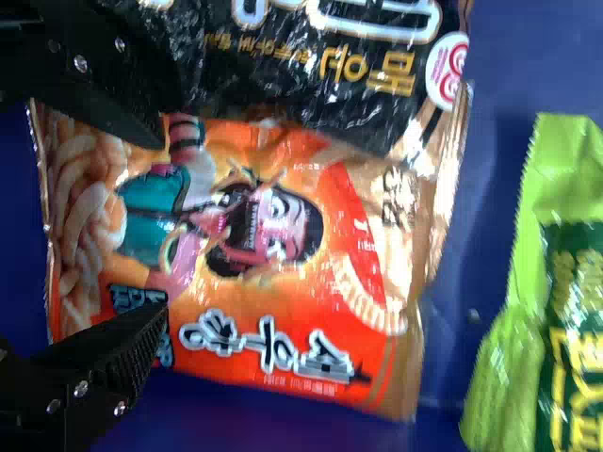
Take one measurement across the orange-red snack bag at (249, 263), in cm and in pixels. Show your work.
Real size: about 21.5 cm
Endpoints: (51, 274), (439, 253)
Size in pixels = sqrt((439 - 51)^2 + (274 - 253)^2) = 389 px
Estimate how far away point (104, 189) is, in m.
0.189
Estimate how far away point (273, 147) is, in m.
0.178
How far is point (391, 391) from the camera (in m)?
0.200
